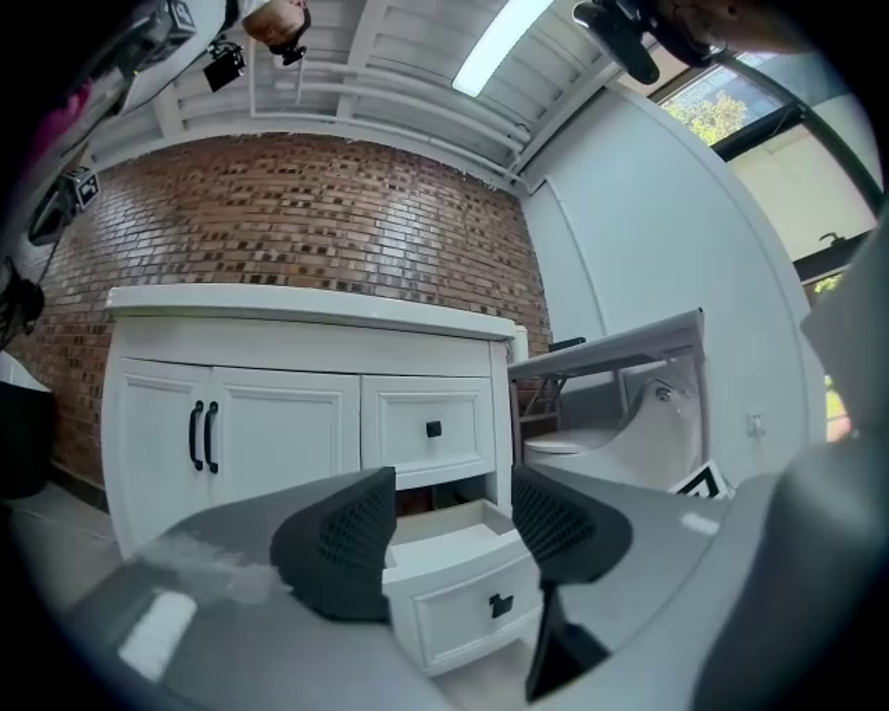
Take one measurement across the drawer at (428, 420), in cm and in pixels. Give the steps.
Real size ≈ 21.2 cm
Edges: (428, 378), (428, 483)
Size in the image = 483 − 378 = 105 px
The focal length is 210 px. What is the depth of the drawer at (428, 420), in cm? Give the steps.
Distance from the camera = focal length × real size ÷ size in the image = 210 × 21.2 ÷ 105 = 42.4 cm
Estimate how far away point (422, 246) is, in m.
1.030
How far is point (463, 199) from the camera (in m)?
1.237
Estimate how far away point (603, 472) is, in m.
0.509
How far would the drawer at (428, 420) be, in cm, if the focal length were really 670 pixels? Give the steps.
Distance from the camera = focal length × real size ÷ size in the image = 670 × 21.2 ÷ 105 = 135.3 cm
